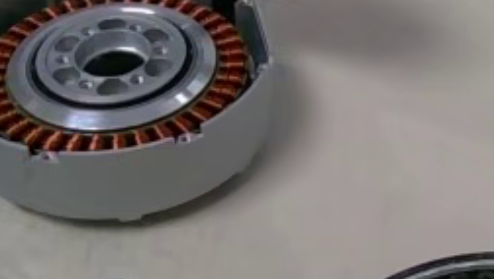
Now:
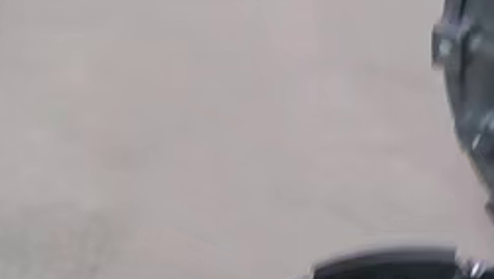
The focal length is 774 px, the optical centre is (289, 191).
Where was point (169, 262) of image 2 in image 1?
out of view
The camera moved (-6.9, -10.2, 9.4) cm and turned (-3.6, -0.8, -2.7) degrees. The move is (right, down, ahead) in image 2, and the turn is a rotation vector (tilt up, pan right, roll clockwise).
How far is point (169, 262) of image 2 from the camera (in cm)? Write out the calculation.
Match in image 1: out of view, so can't triangulate
Depth ≈ 17.5 cm
